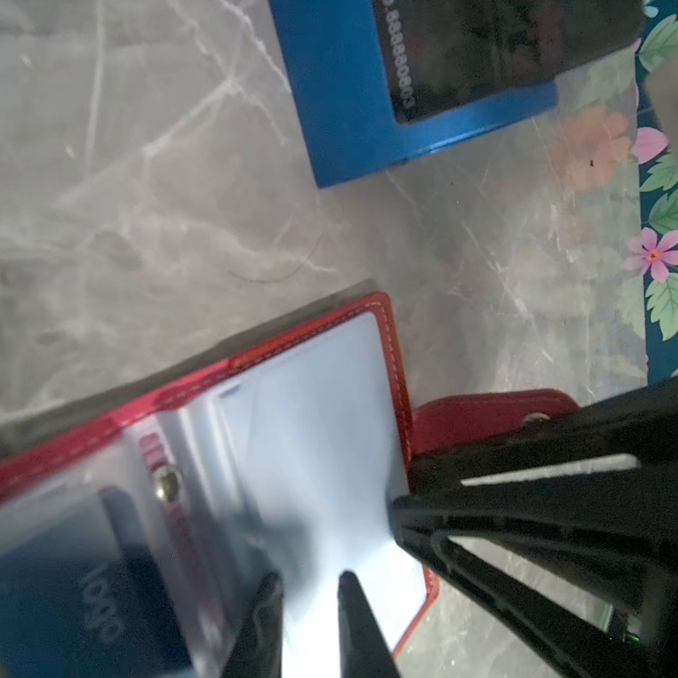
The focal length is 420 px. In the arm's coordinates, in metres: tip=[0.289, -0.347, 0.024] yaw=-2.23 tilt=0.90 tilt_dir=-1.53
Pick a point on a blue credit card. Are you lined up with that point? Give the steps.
Blue credit card: at (48, 632)
Spot straight below the gripper: (300, 581)
Error right in the picture: about -0.052 m
Error up in the picture: about 0.008 m, after correcting for the viewing angle (in raw pixels, the point is below the landing spot)
Picture right, in the arm's axes = (cos(yaw), sin(yaw)) = (cos(-2.23), sin(-2.23)) = (-0.612, -0.790)
Picture up, in the arm's axes = (-sin(yaw), cos(yaw)) = (0.790, -0.612)
Move = error right * picture right + error up * picture up = -0.052 * (-0.612, -0.790) + 0.008 * (0.790, -0.612) = (0.038, 0.036) m
Target = tip + move = (0.289, -0.347) + (0.038, 0.036) = (0.327, -0.311) m
Distance to move = sqrt(0.038^2 + 0.036^2) = 0.052 m
Lined up (within 0.02 m)? 0.052 >= 0.02, so no
